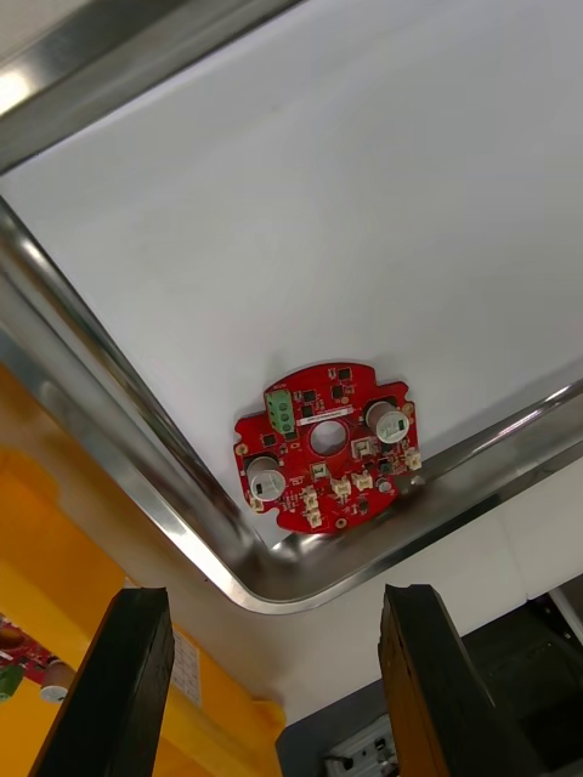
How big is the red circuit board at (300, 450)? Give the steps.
Physical size ≈ 9.1 cm
Endpoints: (236, 457), (416, 439)
Size in pixels = √((416 - 236)² + (457 - 439)²) = 181 px
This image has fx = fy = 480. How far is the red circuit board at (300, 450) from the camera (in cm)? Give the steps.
Depth = focal length × physical size / size in pixels = 480 × 9.1 / 181 = 24.1 cm
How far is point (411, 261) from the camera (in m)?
0.209
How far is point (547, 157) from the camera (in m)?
0.202
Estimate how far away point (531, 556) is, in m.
0.320
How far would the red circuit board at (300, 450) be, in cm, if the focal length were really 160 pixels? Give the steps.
Depth = focal length × physical size / size in pixels = 160 × 9.1 / 181 = 8.0 cm
